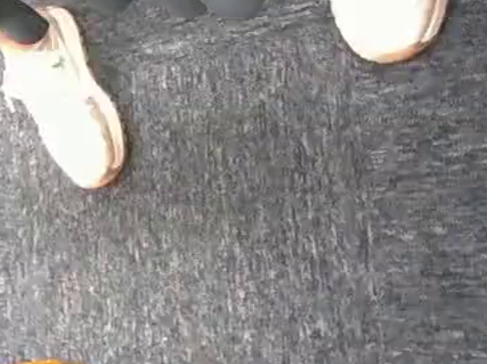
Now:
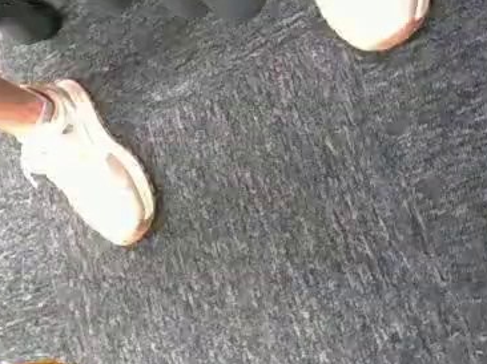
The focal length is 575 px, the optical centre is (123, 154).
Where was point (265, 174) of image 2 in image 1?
[236, 154]
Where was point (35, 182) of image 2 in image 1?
[11, 105]
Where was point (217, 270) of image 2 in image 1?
[168, 234]
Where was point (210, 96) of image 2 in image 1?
[201, 63]
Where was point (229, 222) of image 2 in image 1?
[190, 191]
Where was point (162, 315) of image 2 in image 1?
[107, 263]
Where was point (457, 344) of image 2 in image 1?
[370, 353]
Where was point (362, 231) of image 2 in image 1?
[313, 232]
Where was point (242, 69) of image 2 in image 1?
[239, 45]
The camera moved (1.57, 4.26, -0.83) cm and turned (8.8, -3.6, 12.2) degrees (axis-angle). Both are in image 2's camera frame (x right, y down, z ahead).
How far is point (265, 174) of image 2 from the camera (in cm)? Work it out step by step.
Match in image 1: (236, 154)
Lens distortion: small
Without the rotation = (236, 154) rotated by (-8.8, 3.6, -12.2) degrees = (282, 214)
Disparity in y = 214 - 174 = 40 px
Pixels from centre = 214 - 154 = 60 px
Depth = (focal length × move down - pixels from centre × move ahead) / disparity = (575 × 4.26 - 60 × (-0.83)) / 40 = (2449.5 - (-49.8)) / 40 = 2499.3 / 40 = 62.5 cm
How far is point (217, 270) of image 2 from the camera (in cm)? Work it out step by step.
Match in image 1: (168, 234)
Lens distortion: small
Without the rotation = (168, 234) rotated by (-8.8, 3.6, -12.2) degrees = (233, 311)
Disparity in y = 311 - 270 = 41 px
Pixels from centre = 311 - 154 = 157 px
Depth = (focal length × move down - pixels from centre × move ahead) / disparity = (575 × 4.26 - 157 × (-0.83)) / 41 = (2449.5 - (-130.31)) / 41 = 2579.81 / 41 = 62.9 cm
